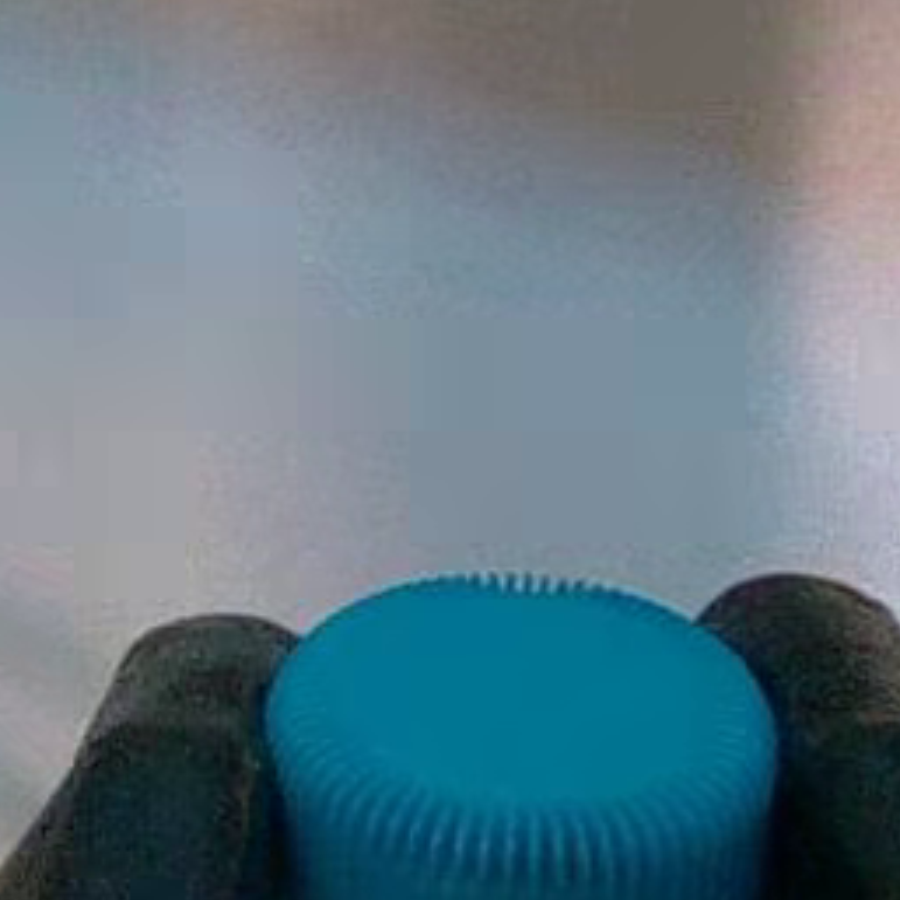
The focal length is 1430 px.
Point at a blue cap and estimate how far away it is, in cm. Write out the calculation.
Location: (523, 821)
Edge pixels: (285, 824), (765, 824)
Apparent size = 765 - 285 = 480 px
True size ≈ 2.5 cm
Depth = focal length · true size / apparent size = 1430 · 2.5 / 480 = 7.4 cm
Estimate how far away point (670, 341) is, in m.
0.20
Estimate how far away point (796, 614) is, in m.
0.09
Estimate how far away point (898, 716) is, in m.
0.08
